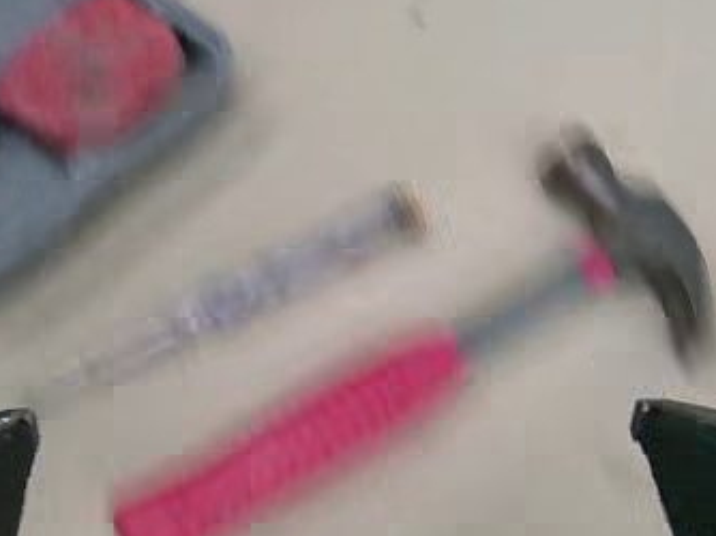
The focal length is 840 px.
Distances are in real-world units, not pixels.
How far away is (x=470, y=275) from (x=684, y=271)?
0.06m

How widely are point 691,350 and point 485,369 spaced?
0.186 ft

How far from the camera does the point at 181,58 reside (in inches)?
10.97

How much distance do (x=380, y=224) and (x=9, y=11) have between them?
0.16 meters

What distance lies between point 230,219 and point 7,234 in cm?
6.8

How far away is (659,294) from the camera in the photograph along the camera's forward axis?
25.0 cm

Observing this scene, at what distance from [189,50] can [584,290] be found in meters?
0.15

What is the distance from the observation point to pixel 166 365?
9.40 inches

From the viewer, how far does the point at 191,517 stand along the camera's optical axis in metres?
0.21

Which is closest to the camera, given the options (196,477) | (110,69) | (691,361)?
(196,477)

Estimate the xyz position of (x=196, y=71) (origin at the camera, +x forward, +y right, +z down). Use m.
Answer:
(0.280, -0.054, -0.065)

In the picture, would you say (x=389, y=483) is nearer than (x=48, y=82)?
Yes

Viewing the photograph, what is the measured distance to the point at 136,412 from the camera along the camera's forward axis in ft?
0.76

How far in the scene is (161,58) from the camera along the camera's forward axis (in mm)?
276

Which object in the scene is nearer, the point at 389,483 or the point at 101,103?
the point at 389,483

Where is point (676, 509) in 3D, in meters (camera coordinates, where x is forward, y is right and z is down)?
(0.098, 0.036, 0.028)

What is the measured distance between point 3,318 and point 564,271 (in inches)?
6.59

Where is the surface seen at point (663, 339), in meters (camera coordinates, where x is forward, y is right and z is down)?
(0.244, 0.085, 0.021)

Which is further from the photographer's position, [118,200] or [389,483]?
[118,200]

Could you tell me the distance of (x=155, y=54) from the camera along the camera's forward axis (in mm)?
277

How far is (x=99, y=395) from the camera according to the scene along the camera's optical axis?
23.3 centimetres

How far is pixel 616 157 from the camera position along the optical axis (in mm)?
277

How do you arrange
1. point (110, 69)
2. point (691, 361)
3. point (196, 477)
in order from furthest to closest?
1. point (110, 69)
2. point (691, 361)
3. point (196, 477)
